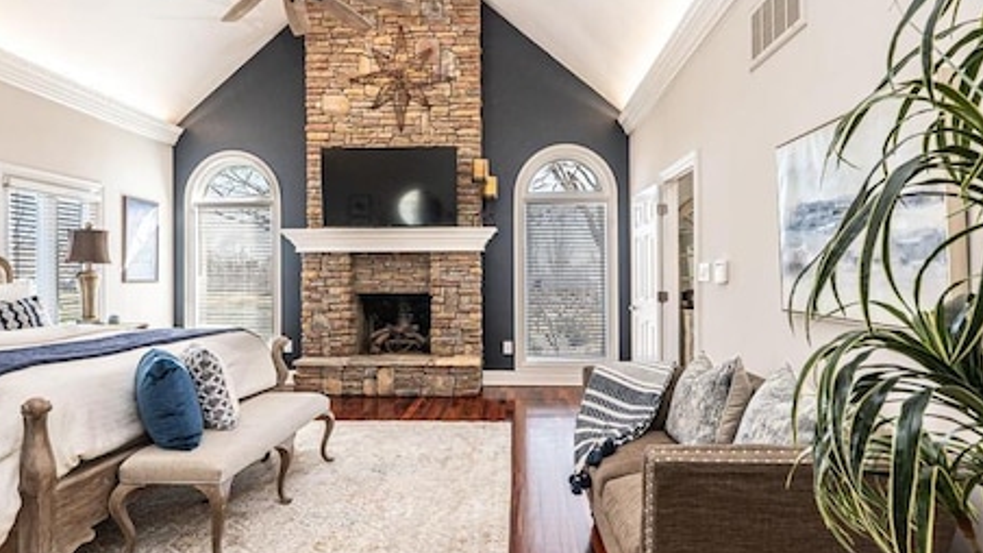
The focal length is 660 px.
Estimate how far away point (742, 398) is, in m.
2.47
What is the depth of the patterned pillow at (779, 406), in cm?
211.9
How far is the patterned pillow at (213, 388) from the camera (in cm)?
307.0
